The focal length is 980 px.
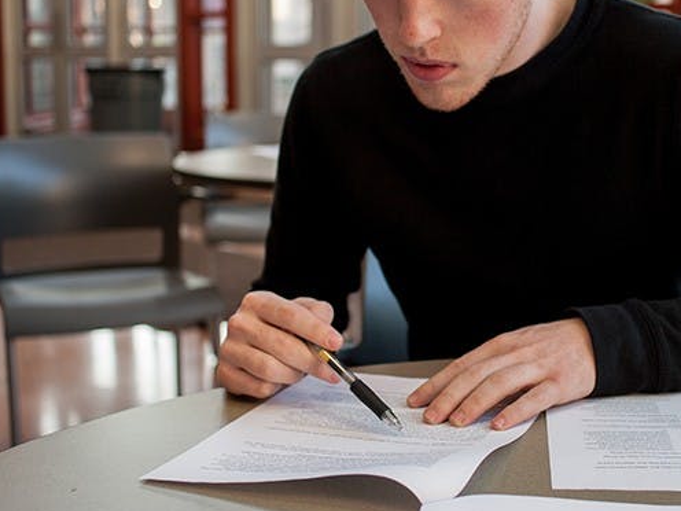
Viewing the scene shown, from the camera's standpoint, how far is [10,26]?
8512mm

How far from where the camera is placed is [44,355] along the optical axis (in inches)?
138

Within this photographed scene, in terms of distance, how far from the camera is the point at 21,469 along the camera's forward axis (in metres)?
0.76

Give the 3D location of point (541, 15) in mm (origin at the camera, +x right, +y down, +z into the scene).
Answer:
(241, -288, 1149)

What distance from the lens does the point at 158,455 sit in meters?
0.78

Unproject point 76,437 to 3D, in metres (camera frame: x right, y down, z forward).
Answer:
(-0.20, 0.14, 0.82)

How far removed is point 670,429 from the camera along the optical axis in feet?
2.52

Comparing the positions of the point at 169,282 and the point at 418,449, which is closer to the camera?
the point at 418,449

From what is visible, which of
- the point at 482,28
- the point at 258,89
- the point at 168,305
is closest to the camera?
the point at 482,28

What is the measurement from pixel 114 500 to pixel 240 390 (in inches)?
8.5

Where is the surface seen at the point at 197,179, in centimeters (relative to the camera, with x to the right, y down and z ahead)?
(-36, -20, 261)

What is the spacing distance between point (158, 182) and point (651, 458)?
2.15 m

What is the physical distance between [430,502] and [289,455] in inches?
5.5

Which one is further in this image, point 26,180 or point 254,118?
point 254,118

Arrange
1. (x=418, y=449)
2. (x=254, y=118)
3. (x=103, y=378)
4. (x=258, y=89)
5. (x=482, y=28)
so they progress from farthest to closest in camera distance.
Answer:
(x=258, y=89)
(x=254, y=118)
(x=103, y=378)
(x=482, y=28)
(x=418, y=449)

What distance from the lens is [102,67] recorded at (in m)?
7.02

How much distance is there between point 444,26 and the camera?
3.06ft

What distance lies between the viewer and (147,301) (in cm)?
249

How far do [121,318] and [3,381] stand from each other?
998mm

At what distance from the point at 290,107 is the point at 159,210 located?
5.00 feet

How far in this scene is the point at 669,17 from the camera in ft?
3.55

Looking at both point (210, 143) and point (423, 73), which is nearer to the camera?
point (423, 73)

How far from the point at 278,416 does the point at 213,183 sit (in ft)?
5.93
